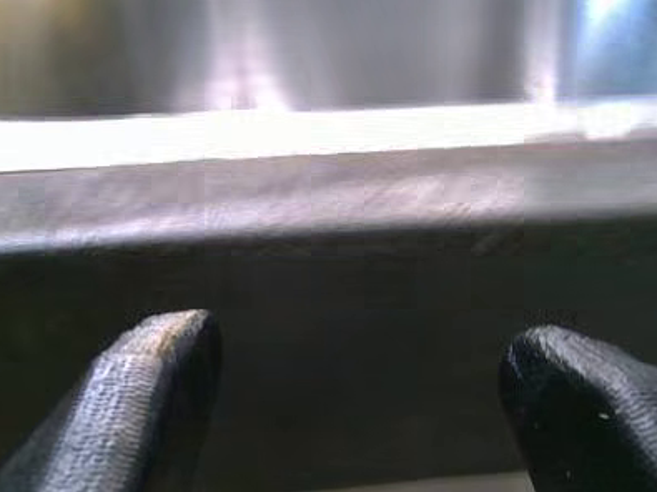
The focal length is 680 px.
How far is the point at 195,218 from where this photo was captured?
12.2 cm

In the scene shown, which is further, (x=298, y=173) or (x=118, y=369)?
(x=298, y=173)

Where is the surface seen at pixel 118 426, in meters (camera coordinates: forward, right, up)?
(0.066, -0.021, -0.018)

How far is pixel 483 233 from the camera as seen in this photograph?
0.404ft

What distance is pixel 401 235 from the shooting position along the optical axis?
0.121 metres

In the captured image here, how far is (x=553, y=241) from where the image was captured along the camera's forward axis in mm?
125

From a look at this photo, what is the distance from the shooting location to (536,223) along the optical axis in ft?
0.406

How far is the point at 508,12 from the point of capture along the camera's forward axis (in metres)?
0.574

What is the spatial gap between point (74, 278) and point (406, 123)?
81mm

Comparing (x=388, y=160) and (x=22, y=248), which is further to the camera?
(x=388, y=160)

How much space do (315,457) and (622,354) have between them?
0.274 ft

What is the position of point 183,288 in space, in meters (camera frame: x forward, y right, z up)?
(0.122, -0.026, -0.008)

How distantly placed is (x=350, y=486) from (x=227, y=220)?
7.7cm

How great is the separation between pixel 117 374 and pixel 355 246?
0.057 metres

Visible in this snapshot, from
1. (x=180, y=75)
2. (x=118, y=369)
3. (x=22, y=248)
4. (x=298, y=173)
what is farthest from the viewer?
(x=180, y=75)

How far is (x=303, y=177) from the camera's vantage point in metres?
0.135

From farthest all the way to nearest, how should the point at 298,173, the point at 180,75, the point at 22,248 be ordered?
the point at 180,75 → the point at 298,173 → the point at 22,248

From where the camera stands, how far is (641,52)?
50.2cm

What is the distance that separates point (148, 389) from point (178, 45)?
0.536 metres

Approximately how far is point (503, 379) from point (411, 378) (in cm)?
3.4

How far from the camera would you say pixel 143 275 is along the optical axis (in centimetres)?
12.0

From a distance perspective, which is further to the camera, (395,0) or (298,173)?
(395,0)

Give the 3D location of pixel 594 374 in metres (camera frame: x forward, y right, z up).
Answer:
(0.080, 0.031, -0.015)
